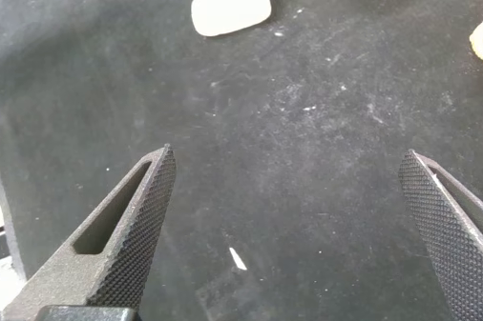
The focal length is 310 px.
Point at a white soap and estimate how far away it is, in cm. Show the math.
Position in the image: (222, 16)
Endpoints: (192, 17), (267, 17)
Span in the image = 267 − 192 = 75 px
Actual span ≈ 8.4 cm
Depth = focal length × actual span ÷ span in the image = 310 × 8.4 ÷ 75 = 34.7 cm
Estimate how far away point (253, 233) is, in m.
0.260
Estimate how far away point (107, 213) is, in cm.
10.1
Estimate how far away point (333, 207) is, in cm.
25.3
